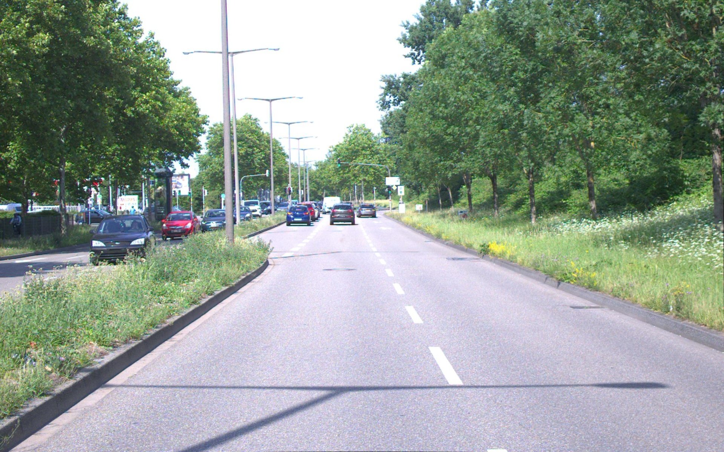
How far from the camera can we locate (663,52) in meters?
26.4

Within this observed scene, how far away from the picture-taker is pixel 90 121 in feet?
217

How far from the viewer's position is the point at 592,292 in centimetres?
2203

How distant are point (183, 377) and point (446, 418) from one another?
3226 millimetres

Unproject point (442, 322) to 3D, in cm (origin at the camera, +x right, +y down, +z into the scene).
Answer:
(112, 136, 1752)

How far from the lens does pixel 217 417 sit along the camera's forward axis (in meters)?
9.51

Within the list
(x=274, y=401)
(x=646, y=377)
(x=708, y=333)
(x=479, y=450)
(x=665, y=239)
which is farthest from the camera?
(x=665, y=239)

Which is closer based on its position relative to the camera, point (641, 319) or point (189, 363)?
point (189, 363)

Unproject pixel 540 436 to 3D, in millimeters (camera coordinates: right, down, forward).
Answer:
(1229, 1451, 8763)

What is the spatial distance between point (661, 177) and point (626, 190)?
2.97 m

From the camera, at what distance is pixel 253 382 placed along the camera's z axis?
11.4 m

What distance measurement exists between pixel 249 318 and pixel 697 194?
31344 millimetres

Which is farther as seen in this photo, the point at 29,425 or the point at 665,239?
the point at 665,239

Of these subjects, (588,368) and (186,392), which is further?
(588,368)

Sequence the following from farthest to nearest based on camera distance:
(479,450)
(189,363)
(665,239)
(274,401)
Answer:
(665,239), (189,363), (274,401), (479,450)

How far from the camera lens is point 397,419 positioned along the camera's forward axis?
9.40 meters

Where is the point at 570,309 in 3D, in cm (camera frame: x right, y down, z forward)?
(323, 135, 1978)

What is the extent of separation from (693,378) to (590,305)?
8.95m

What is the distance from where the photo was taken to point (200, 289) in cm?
2133

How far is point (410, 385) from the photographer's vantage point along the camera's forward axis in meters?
11.2

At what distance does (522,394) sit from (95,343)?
412cm

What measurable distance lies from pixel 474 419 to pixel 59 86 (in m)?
46.5

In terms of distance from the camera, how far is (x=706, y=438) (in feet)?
28.7
